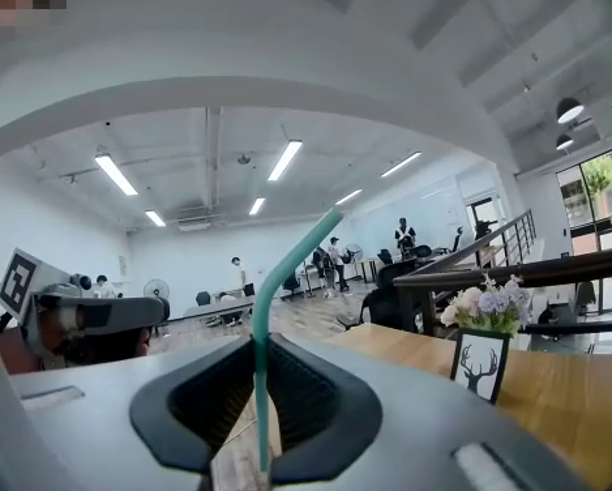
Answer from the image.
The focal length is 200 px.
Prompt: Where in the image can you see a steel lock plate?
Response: steel lock plate not found

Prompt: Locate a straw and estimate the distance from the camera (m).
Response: x=264, y=314, 0.09 meters

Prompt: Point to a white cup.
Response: not visible

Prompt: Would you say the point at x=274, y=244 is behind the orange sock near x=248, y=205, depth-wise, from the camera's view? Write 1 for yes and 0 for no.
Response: not found

